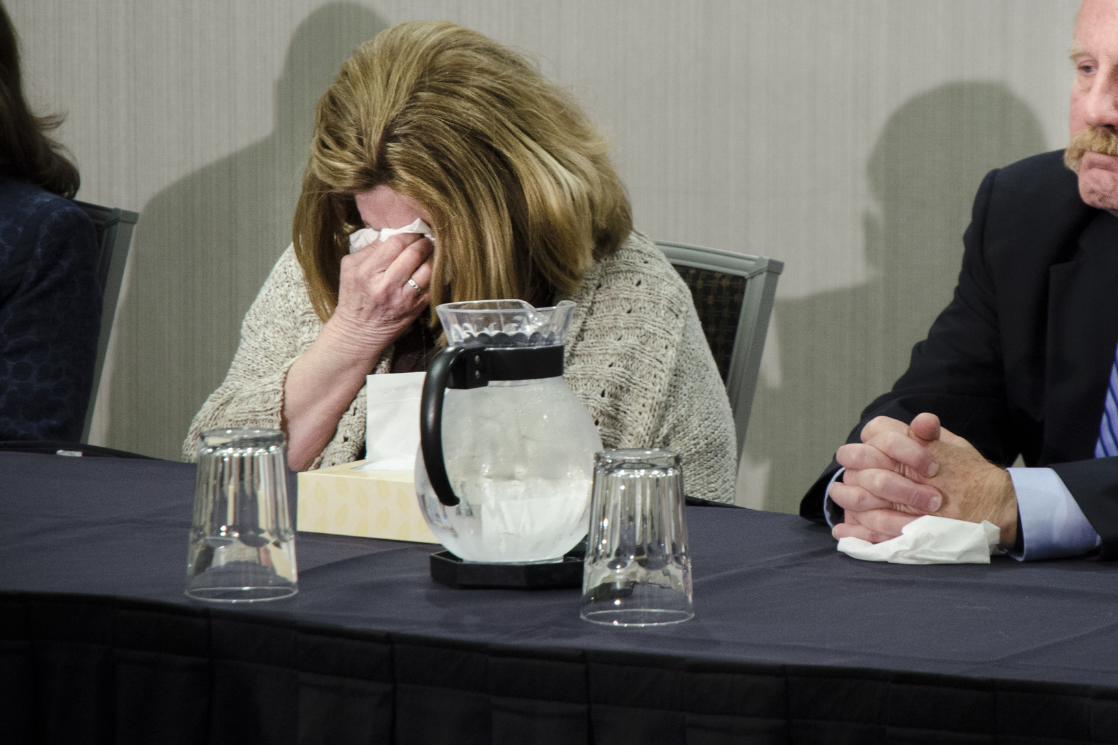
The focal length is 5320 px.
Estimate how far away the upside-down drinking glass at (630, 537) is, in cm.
429.1
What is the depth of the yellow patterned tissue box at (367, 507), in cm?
461.5
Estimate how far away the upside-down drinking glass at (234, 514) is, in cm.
437.0
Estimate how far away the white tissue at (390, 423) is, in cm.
476.9
